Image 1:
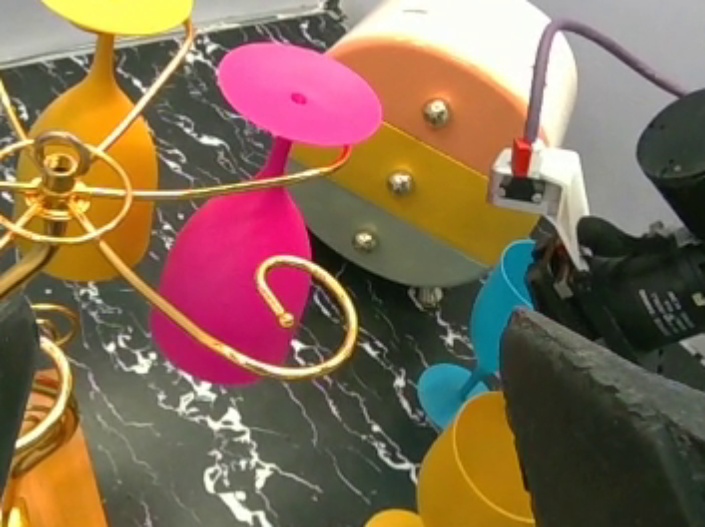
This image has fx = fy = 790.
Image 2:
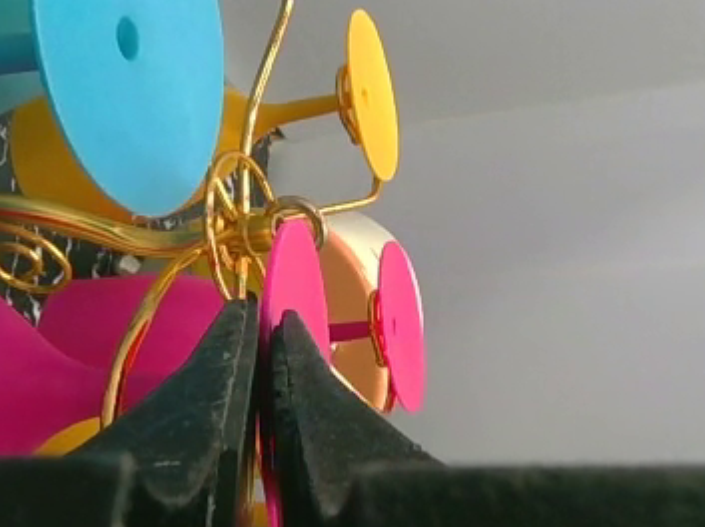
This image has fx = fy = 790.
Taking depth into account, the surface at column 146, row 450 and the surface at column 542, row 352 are 87.6 cm apart.
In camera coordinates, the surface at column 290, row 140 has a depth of 117.0 cm.
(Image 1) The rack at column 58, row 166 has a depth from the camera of 28.4 cm.
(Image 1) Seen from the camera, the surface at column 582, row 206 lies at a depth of 45.6 cm.
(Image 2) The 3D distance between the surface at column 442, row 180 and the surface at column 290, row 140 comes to 25.2 cm.
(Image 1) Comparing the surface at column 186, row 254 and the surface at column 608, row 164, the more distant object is the surface at column 608, row 164.
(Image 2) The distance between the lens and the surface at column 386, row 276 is 33.1 cm.
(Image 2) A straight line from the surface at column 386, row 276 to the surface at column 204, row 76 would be 16.4 cm long.
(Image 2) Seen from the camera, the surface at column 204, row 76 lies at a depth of 18.2 cm.
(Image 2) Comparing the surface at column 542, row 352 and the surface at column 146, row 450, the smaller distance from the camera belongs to the surface at column 146, row 450.
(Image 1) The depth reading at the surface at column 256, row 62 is 34.8 cm.
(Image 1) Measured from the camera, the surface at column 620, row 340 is 43.8 cm away.
